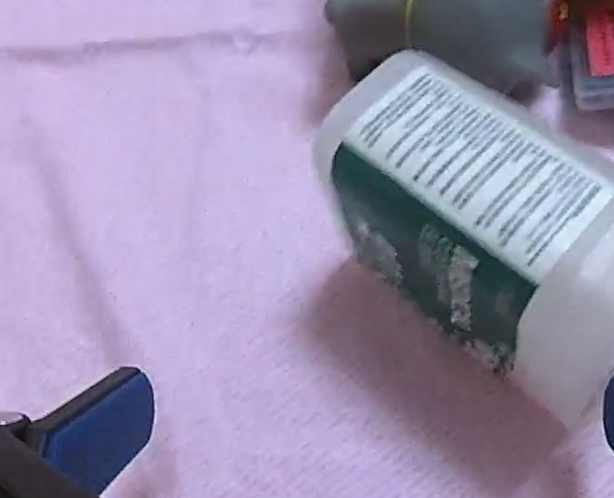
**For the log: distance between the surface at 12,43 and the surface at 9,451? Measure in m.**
Approximately 0.253 m.

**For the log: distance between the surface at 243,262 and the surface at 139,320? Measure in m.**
Approximately 0.037 m.

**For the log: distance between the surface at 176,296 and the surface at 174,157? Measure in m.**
Approximately 0.053 m.

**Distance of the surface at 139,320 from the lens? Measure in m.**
It's 0.210 m away.

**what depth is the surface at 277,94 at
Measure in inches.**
Maybe 9.5 in.

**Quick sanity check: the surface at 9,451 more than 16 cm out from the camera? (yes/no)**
no

